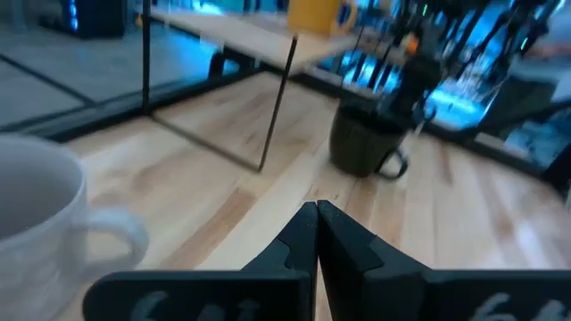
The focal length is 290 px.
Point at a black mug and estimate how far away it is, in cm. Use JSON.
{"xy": [368, 133], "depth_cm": 39.1}
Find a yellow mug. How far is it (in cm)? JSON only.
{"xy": [312, 14], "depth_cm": 54.9}
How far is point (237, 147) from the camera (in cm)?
43.4
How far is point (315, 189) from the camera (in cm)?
40.0
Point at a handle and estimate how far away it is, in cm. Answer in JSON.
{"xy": [389, 176], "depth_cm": 45.6}
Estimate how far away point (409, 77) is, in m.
0.664
